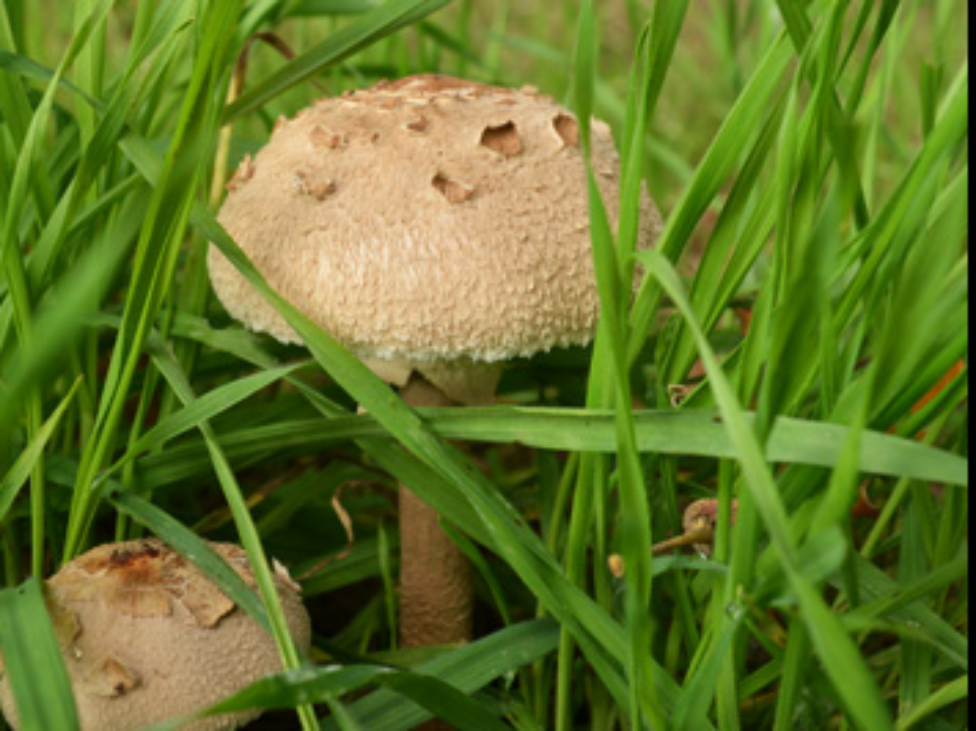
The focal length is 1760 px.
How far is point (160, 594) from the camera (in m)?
0.329
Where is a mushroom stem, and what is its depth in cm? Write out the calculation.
Pixel: (430, 559)
Endpoints: (416, 375), (438, 641)
Span in pixels = √((438 − 416)² + (641 − 375)²) = 267 px
Actual span ≈ 6.0 cm
Depth = focal length × actual span / span in pixels = 1760 × 6.0 / 267 = 39.6 cm
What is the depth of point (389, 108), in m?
0.368
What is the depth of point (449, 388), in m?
0.376
